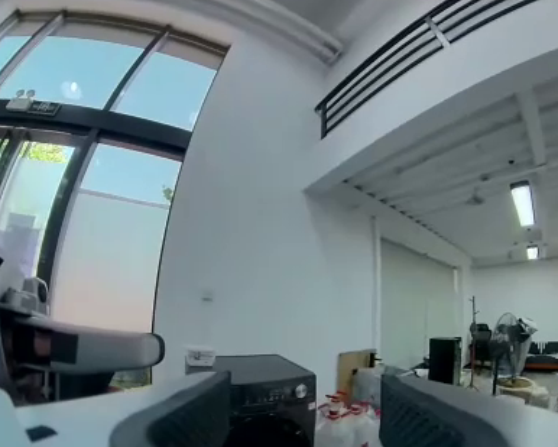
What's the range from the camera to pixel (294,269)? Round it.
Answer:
About 198cm.
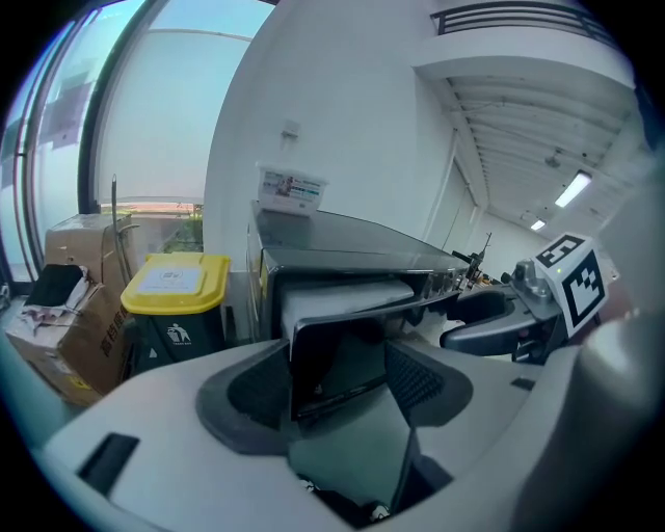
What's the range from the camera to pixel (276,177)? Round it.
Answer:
About 28cm.
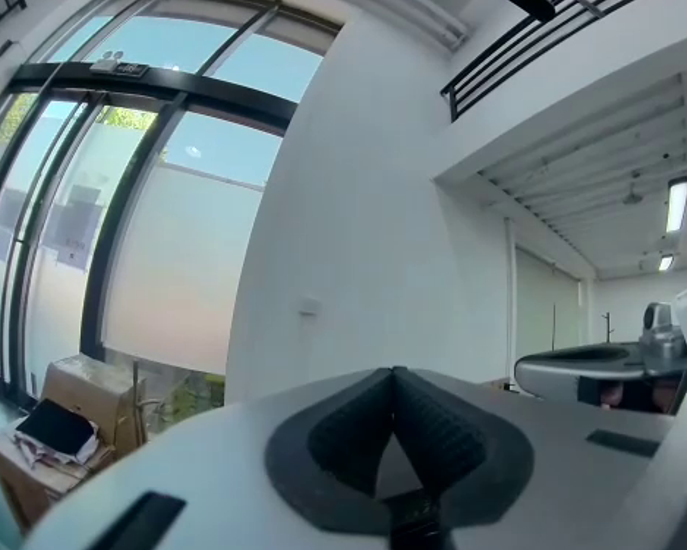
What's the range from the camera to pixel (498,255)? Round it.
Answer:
About 186cm.
